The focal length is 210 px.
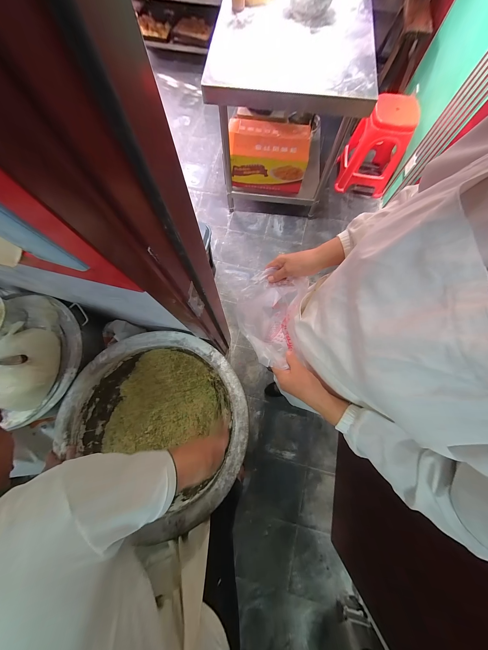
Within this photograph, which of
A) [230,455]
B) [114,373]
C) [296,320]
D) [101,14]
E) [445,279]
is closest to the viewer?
[445,279]

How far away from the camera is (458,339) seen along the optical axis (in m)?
0.16

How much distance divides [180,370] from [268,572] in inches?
49.40

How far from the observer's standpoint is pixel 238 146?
134.2cm

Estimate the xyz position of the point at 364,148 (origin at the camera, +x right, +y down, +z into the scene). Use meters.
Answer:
(0.853, -1.255, 1.453)

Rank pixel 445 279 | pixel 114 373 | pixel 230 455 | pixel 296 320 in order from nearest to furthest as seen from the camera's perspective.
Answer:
pixel 445 279, pixel 296 320, pixel 230 455, pixel 114 373

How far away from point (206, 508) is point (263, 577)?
0.98 m

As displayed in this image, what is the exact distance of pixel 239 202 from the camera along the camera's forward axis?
5.350 ft

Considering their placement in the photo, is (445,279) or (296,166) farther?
(296,166)

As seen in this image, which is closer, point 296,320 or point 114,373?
point 296,320

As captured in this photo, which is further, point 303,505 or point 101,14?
point 303,505

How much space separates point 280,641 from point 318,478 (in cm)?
79.4

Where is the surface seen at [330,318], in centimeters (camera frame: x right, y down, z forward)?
(14.6, -1.1, 34.8)

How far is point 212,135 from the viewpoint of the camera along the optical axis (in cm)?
197.7

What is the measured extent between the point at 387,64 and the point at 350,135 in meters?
0.55

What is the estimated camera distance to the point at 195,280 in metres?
0.43

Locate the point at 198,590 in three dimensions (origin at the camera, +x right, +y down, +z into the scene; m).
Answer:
(-0.111, 0.649, 0.500)

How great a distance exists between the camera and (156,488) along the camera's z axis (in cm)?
38.3

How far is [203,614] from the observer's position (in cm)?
46.6

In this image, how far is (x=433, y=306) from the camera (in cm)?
18.6

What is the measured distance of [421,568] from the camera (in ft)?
2.71

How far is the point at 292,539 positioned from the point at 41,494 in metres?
1.41

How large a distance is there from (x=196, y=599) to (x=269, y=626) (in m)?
1.17
